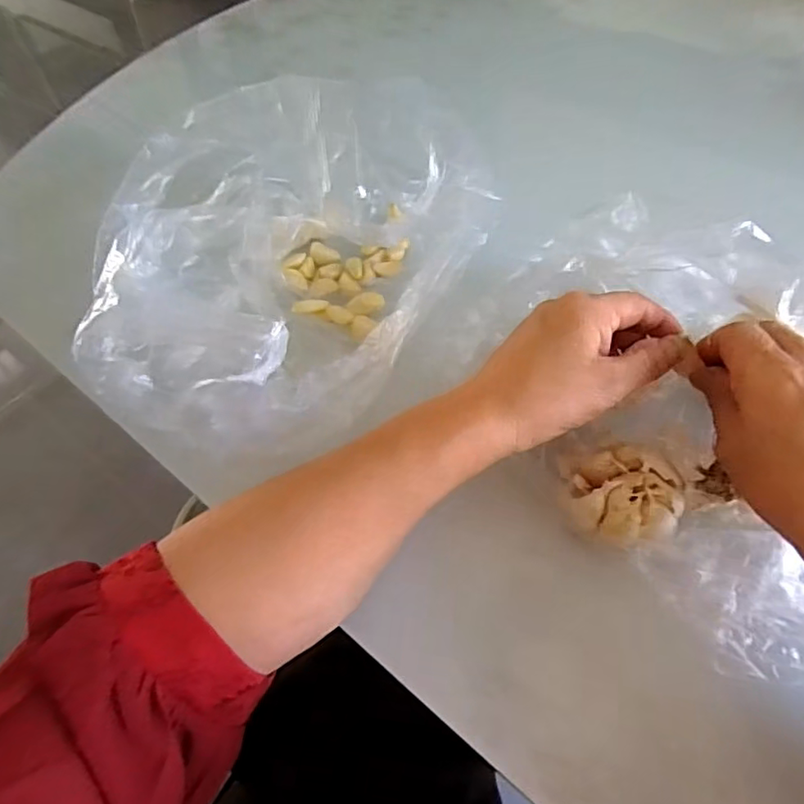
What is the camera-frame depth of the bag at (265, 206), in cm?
34.2
